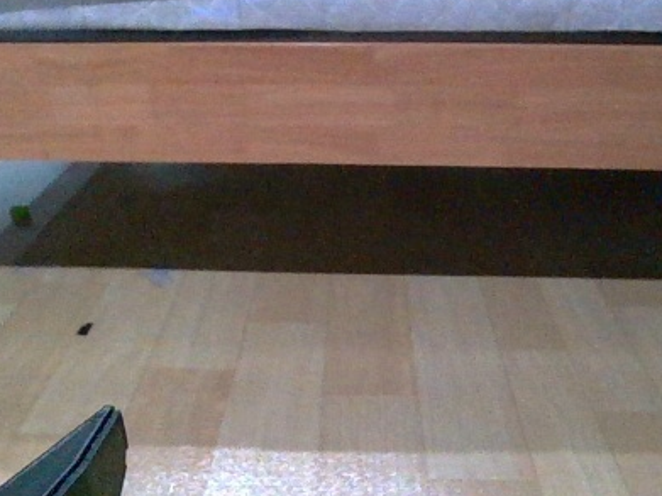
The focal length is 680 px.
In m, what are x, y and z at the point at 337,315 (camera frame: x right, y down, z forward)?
(0.011, 0.110, 1.085)

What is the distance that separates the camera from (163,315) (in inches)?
42.91

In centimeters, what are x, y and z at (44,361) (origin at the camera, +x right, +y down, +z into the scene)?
(-42.1, 16.8, 98.7)

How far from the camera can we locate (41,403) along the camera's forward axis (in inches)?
35.77

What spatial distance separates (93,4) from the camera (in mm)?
926

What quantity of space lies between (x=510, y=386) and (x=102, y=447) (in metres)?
0.91

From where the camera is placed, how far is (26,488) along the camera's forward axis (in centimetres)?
8.0

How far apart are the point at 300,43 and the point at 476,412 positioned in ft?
1.77

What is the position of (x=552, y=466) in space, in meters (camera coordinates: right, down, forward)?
(0.270, 0.266, 0.802)

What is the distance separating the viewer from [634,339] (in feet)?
3.34

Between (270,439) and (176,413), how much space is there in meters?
0.14

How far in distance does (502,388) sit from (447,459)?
0.534 ft

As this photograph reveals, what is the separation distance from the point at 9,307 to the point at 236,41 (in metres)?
0.59

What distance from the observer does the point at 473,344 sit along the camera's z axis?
1.01 metres

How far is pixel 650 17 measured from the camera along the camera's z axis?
87.8cm

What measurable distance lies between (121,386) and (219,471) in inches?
8.85

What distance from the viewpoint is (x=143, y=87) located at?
91.1 cm

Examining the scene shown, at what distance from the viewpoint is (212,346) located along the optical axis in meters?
1.02
